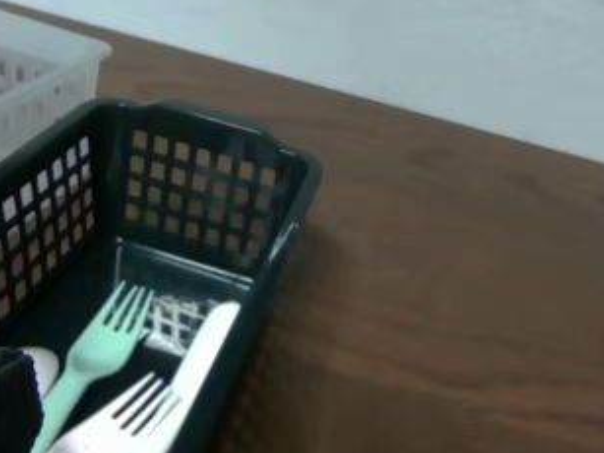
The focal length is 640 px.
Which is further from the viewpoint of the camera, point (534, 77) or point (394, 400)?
point (534, 77)

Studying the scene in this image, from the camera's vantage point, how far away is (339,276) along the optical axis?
1.274 ft

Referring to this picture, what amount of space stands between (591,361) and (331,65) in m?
0.36

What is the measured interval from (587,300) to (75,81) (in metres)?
0.34

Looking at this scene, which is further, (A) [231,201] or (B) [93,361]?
(A) [231,201]

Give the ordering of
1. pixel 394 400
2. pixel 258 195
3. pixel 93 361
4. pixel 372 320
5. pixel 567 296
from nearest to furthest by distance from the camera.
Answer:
pixel 93 361
pixel 394 400
pixel 258 195
pixel 372 320
pixel 567 296

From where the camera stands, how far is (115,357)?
11.80 inches

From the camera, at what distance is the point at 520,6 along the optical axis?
0.54m

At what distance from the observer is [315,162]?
326 millimetres

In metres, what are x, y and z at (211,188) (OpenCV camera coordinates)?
(-0.048, -0.021, 0.345)

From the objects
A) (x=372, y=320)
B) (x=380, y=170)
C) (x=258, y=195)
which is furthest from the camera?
(x=380, y=170)

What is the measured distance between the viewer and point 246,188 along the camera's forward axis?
0.34 metres

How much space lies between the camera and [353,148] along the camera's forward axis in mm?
524

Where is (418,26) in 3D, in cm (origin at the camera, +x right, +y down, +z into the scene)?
(10.6, -18.2, 56.5)

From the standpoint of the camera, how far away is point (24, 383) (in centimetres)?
10.1

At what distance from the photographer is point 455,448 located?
302 mm

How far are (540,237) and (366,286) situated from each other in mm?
159

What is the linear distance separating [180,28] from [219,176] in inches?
13.30

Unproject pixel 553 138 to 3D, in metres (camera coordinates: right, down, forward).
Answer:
(0.241, -0.084, 0.595)

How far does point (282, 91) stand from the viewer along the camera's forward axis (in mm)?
591

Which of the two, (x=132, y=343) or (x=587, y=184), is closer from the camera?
(x=132, y=343)

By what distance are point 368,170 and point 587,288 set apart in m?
0.18

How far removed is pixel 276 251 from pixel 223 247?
9.5 centimetres
